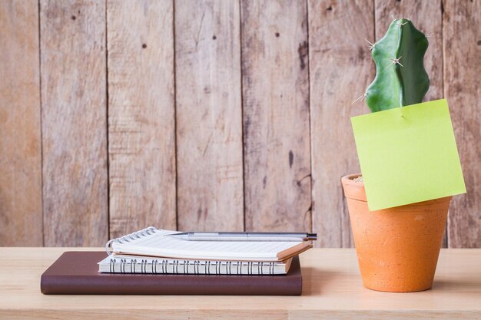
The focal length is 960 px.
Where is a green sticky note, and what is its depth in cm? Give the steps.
Pixel: (408, 155)
Endpoints: (357, 151), (459, 158)
Apparent span = √((459 - 357)² + (158 - 151)²) = 102 px
Real span ≈ 7.9 cm
Depth = focal length × real span / apparent span = 960 × 7.9 / 102 = 74.4 cm
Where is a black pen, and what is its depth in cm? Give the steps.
Pixel: (243, 236)
Endpoints: (165, 235), (316, 236)
Apparent span = √((316 - 165)² + (236 - 235)²) = 151 px
Real span ≈ 13.2 cm
Depth = focal length × real span / apparent span = 960 × 13.2 / 151 = 83.9 cm
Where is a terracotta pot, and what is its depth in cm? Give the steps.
Pixel: (396, 240)
Endpoints: (343, 177), (431, 285)
Apparent span = √((431 - 343)² + (285 - 177)²) = 139 px
Real span ≈ 10.9 cm
Depth = focal length × real span / apparent span = 960 × 10.9 / 139 = 75.3 cm
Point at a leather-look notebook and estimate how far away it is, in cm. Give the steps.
Pixel: (116, 283)
Endpoints: (42, 276), (300, 285)
Apparent span = √((300 - 42)² + (285 - 276)²) = 258 px
Real span ≈ 20.3 cm
Depth = focal length × real span / apparent span = 960 × 20.3 / 258 = 75.5 cm
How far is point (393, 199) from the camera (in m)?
0.735
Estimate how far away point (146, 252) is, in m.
0.772
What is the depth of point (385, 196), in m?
0.737
